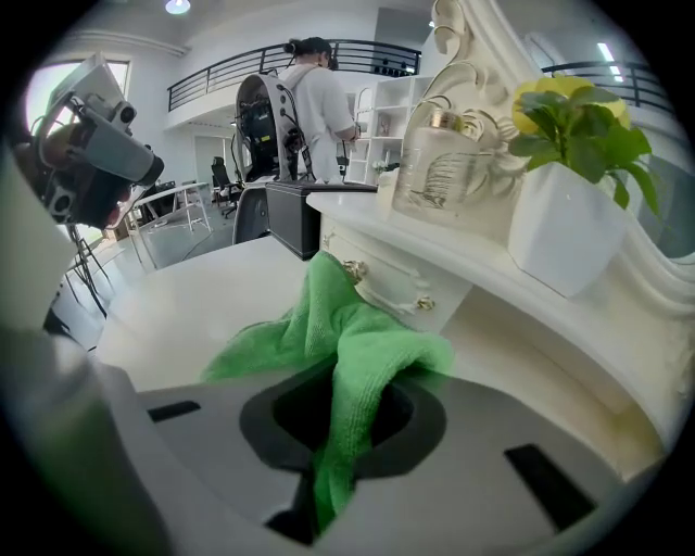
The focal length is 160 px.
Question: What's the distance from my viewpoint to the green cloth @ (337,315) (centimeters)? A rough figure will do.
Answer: Estimated at 12 cm.

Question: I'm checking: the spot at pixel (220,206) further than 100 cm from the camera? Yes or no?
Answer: Yes

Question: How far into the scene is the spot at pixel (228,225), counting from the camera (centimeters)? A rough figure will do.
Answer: About 232 cm from the camera.

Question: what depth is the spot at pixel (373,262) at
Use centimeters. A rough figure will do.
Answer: That's 14 cm.

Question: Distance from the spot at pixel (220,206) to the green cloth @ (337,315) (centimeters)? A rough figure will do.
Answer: Best guess: 439 cm.

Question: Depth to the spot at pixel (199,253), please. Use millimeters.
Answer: Depth: 1577 mm.

